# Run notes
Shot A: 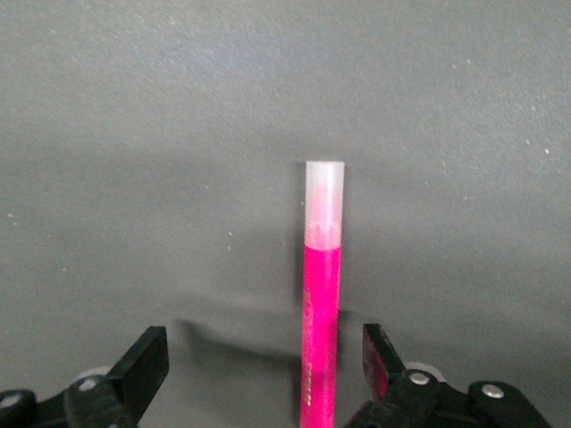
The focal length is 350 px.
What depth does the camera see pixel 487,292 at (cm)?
Around 15.3 cm
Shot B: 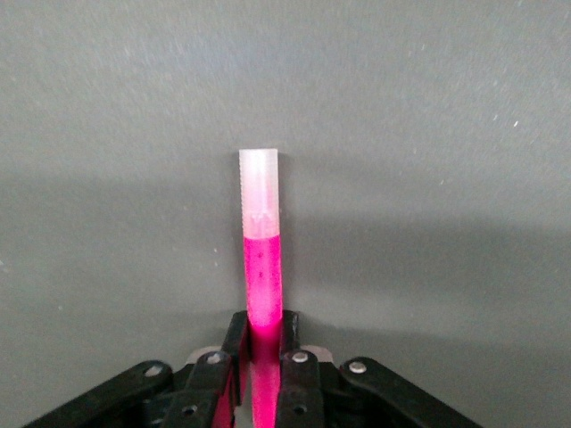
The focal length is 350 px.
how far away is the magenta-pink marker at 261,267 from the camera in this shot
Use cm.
Around 13.8 cm
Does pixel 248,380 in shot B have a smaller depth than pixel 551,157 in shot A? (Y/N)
N
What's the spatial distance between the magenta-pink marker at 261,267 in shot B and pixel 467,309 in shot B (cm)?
Around 9.6 cm
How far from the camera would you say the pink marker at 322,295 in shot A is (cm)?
Around 14.6 cm
